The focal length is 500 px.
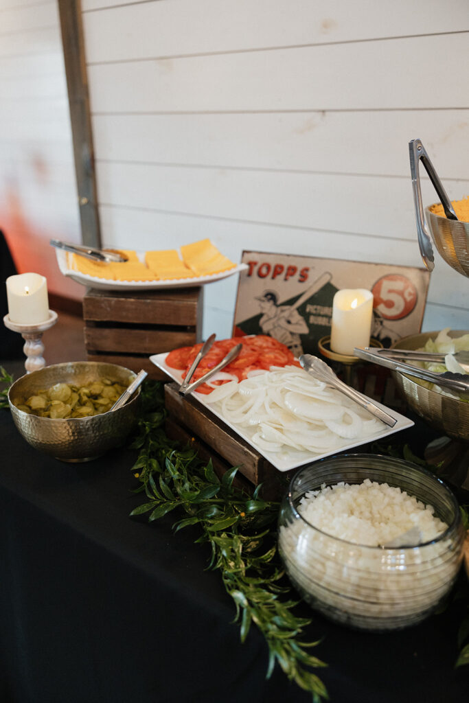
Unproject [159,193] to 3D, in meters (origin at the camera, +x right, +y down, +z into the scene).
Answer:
(-0.25, -0.53, 1.69)

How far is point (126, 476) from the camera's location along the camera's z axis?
0.81m

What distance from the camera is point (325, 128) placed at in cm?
131

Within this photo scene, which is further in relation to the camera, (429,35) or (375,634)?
(429,35)

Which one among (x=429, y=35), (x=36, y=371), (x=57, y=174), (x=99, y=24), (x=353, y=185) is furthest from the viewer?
(x=57, y=174)

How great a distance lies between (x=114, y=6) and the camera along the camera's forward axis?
156 centimetres

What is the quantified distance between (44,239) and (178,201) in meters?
0.82

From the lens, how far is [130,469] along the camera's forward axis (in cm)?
82

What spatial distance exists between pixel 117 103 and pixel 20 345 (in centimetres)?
88

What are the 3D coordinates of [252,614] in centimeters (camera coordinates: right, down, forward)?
(2, 28, 54)

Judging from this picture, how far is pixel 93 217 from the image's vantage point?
1880 mm

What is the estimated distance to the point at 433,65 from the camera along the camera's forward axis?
3.65 ft

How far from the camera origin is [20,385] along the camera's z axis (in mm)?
871

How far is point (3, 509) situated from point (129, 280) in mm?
510

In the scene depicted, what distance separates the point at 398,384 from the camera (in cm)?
80

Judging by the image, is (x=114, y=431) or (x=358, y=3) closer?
(x=114, y=431)

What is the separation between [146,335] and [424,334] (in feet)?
1.88

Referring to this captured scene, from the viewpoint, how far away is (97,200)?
1867 mm

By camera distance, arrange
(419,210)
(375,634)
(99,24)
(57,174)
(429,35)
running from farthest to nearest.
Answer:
(57,174) > (99,24) > (429,35) > (419,210) > (375,634)

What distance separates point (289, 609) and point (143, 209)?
1464 mm

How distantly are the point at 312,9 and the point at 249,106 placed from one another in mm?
275

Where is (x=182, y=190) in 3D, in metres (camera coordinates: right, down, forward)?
(-0.17, -0.52, 1.63)

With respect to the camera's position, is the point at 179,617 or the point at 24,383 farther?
the point at 24,383
